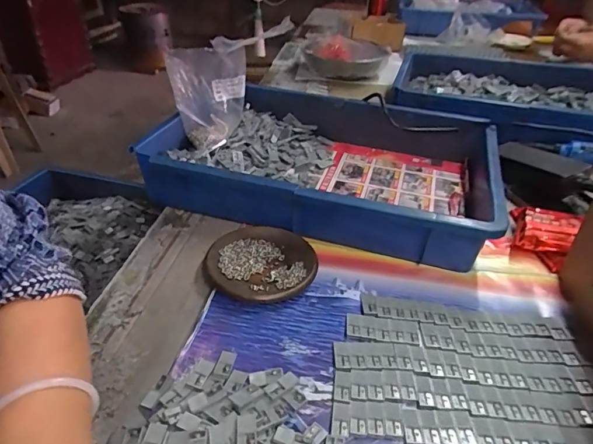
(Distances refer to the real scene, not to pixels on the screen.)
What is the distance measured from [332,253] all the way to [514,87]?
0.643 metres

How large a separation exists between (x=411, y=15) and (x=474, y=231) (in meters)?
1.174

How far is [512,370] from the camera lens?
1.235 feet

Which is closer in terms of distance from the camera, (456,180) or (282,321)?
(282,321)

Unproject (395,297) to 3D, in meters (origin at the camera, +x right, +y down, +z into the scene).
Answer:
(0.101, 0.077, 0.445)

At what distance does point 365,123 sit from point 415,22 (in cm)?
93.7

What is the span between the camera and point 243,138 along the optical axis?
650mm

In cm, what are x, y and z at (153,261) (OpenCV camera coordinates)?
(-15.7, 4.3, 47.8)

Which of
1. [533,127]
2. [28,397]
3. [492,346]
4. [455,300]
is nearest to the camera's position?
[28,397]

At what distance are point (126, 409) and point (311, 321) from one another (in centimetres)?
17.3

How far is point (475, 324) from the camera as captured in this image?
41.7 centimetres

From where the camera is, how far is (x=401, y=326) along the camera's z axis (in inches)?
16.27

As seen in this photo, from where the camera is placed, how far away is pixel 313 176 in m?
0.639

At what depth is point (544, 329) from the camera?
0.415m

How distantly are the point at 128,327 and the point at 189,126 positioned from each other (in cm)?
31.9

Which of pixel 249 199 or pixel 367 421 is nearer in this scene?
pixel 367 421

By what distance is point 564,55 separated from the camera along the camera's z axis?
1.064 metres

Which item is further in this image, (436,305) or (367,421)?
(436,305)

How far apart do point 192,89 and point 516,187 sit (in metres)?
0.475

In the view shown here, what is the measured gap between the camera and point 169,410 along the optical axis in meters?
0.328

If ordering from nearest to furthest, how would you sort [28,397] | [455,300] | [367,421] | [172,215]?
[28,397], [367,421], [455,300], [172,215]

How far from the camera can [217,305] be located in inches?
16.76

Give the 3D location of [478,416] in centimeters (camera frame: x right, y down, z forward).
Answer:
(14.3, 15.3, 34.2)
